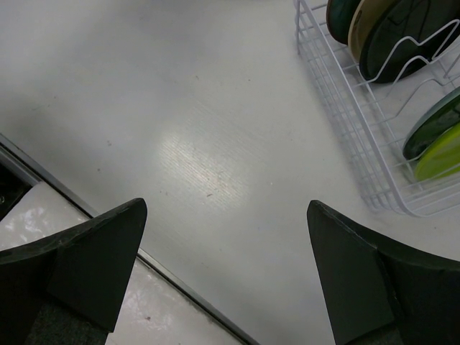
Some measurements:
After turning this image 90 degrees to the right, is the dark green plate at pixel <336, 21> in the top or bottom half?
bottom

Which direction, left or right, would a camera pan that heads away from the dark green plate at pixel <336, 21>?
left

